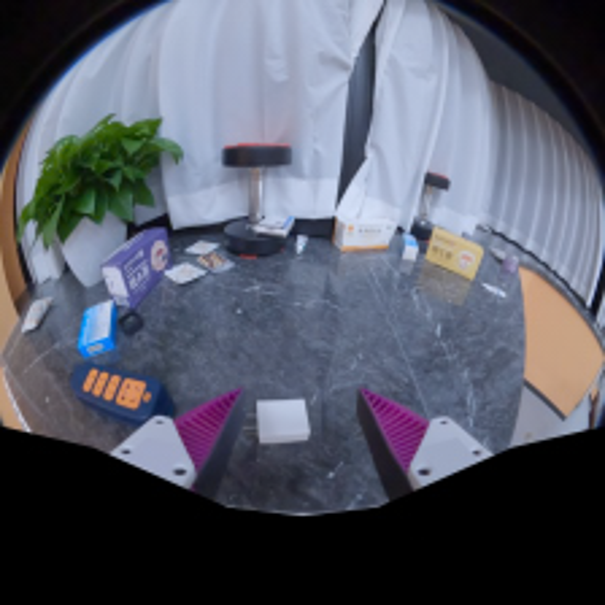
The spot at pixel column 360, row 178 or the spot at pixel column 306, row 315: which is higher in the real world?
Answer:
spot at pixel column 360, row 178
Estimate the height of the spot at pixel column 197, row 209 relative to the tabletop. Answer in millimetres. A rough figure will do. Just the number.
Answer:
95
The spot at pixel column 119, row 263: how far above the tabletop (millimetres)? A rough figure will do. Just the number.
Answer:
94
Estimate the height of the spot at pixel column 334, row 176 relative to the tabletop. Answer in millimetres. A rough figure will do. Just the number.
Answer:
193
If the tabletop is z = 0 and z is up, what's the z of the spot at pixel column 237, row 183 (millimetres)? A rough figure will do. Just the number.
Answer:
158
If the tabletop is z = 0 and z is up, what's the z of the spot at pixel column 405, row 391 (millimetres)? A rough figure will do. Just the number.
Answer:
0
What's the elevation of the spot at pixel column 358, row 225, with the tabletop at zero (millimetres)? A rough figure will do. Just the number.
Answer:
70
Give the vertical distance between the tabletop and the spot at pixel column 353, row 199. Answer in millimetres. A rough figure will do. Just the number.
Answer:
129
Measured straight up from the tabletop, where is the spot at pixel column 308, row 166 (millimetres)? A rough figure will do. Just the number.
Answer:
212
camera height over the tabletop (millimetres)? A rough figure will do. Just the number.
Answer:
253
